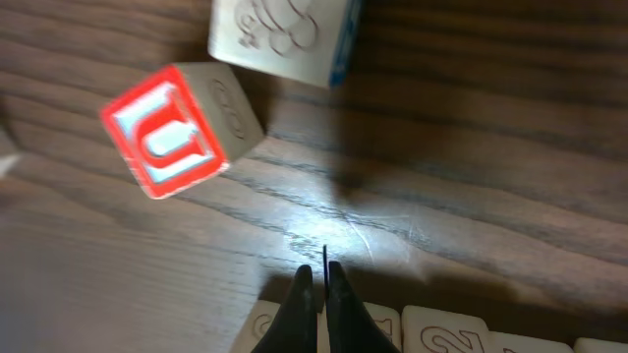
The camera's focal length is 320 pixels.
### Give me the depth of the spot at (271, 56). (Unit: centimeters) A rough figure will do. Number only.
7

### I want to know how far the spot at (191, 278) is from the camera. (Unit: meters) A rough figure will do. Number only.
0.14

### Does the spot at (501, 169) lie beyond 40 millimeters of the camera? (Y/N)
Y

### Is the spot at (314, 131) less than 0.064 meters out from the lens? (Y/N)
N

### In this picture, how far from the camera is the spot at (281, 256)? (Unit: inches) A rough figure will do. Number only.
5

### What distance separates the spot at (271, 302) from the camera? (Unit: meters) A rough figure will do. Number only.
0.14

